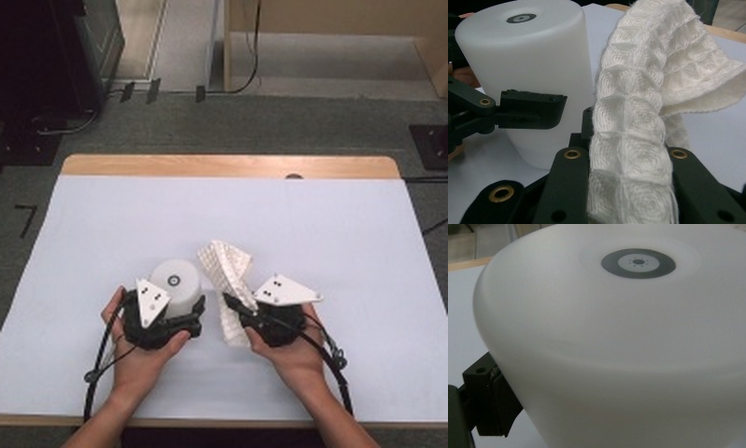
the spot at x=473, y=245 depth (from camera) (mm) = 2320
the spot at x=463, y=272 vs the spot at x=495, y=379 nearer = spot at x=495, y=379
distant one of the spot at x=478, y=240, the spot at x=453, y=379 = spot at x=478, y=240
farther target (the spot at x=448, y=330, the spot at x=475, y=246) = spot at x=475, y=246
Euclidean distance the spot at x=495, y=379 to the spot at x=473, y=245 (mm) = 2827
